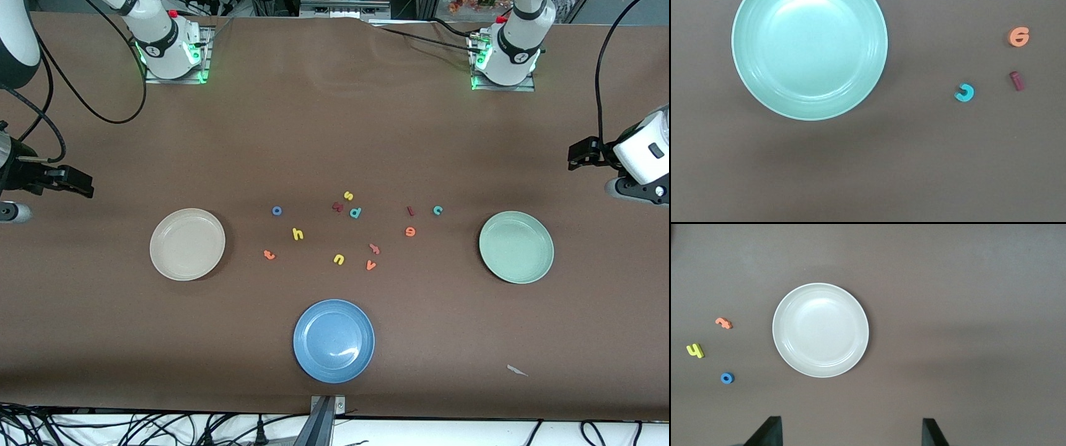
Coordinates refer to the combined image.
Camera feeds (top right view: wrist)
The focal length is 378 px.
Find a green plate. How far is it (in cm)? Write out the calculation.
Position in the image: (809, 42)
Endpoints: (731, 41), (888, 41)
Size in pixels = 888 - 731 = 157 px
Actual size: about 19.8 cm
Depth = focal length * actual size / size in pixels = 378 * 19.8 / 157 = 47.7 cm
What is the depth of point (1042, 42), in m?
0.504
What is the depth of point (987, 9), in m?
0.491
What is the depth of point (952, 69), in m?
0.514
